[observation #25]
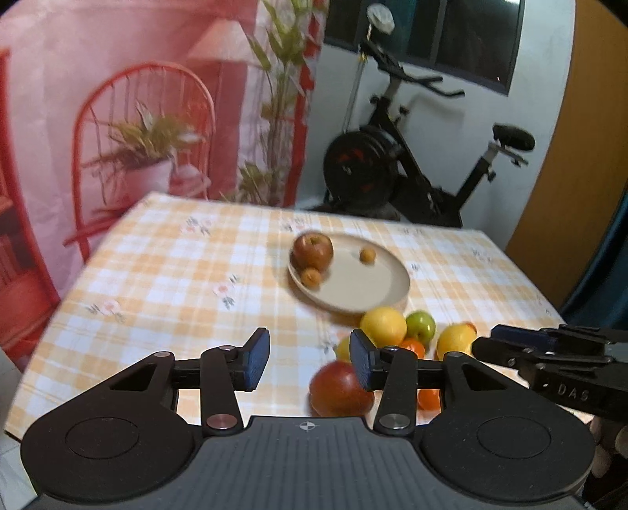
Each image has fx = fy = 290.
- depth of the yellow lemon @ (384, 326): 333 millimeters
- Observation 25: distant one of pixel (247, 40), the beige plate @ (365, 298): Pixel (247, 40)
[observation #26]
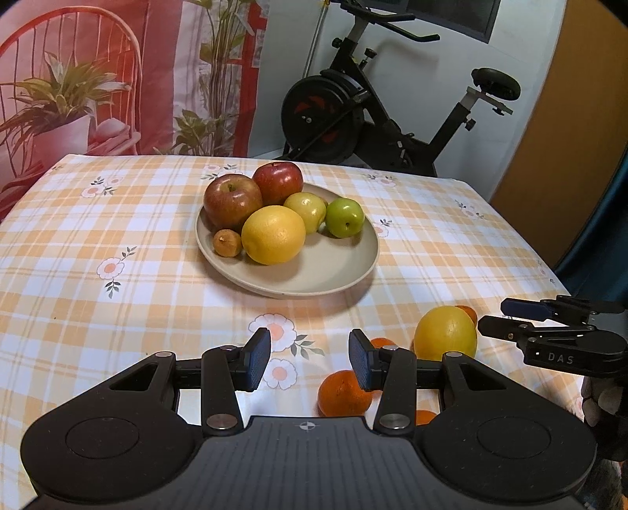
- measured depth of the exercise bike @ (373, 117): 1174 millimeters
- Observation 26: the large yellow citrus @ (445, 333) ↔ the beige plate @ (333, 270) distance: 131 millimeters
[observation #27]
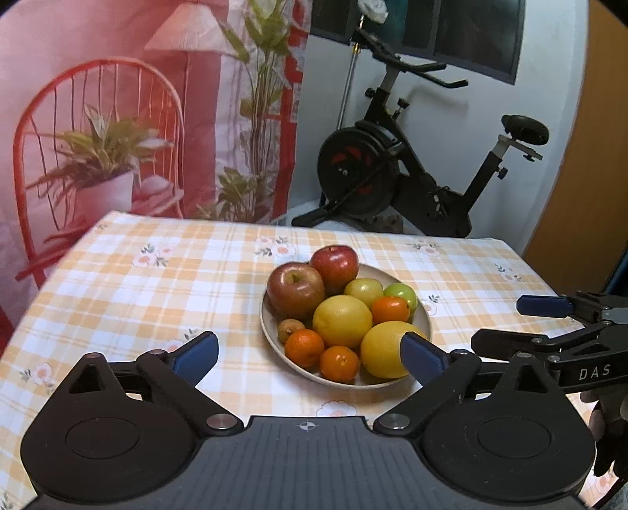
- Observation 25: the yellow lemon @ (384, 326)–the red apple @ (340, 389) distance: 115 millimeters
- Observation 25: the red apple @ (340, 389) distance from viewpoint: 242 millimeters
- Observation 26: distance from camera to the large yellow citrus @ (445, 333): 212 millimeters
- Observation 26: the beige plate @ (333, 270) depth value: 301 millimeters
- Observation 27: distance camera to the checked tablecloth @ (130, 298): 322 millimeters
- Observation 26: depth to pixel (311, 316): 261 millimeters
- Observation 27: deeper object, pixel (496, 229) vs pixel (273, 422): Pixel (496, 229)
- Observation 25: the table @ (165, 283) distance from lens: 393 millimeters
